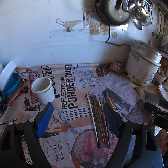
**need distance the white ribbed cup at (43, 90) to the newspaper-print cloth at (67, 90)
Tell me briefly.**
Straight line: 5.7 inches.

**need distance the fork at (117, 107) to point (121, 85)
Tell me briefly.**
Straight line: 6.5 inches.

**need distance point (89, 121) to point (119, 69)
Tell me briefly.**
Straight line: 15.5 inches.

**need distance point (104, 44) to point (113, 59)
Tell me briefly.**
Straight line: 5.7 inches.

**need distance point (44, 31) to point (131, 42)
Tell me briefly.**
Straight line: 23.3 inches.

